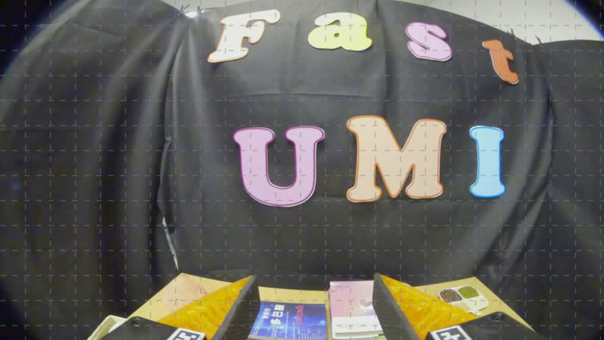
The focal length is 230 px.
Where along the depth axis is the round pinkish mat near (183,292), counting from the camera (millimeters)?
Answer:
480
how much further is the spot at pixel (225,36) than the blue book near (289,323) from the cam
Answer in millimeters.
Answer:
337
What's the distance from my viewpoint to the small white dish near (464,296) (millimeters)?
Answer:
493
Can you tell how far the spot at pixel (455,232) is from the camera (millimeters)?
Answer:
717
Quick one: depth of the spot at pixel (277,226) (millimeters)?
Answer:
799
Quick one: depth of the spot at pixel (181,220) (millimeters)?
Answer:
816
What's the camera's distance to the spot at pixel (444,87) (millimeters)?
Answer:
726
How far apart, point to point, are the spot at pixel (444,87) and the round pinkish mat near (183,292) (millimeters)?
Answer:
1163
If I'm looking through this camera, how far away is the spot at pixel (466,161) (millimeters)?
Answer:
718
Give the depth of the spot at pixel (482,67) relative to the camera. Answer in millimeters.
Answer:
696
